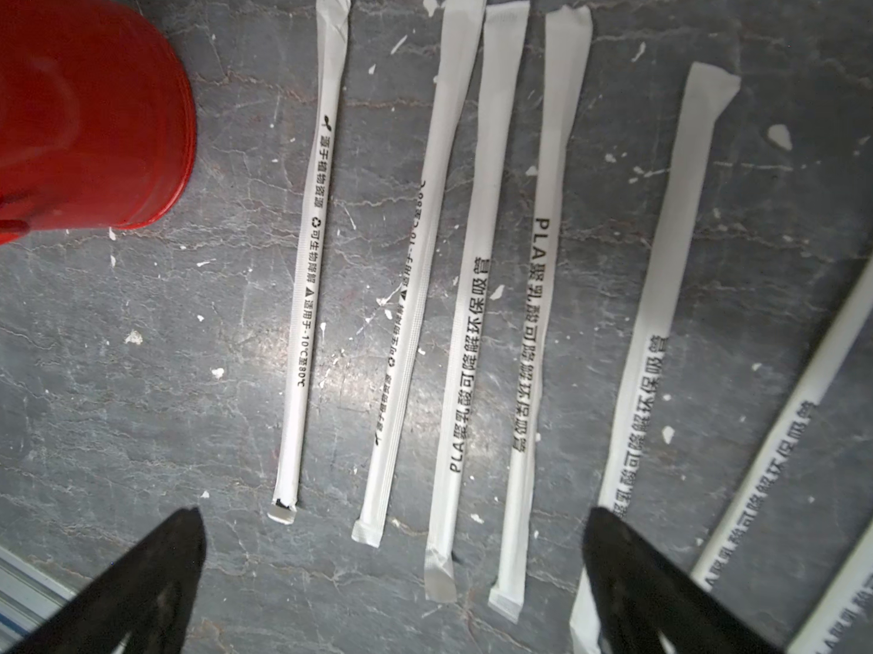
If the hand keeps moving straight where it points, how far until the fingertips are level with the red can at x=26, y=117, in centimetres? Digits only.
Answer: 6
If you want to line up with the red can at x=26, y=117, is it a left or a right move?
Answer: left
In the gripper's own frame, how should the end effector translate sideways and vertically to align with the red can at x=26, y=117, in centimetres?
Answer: 11 left, 8 up
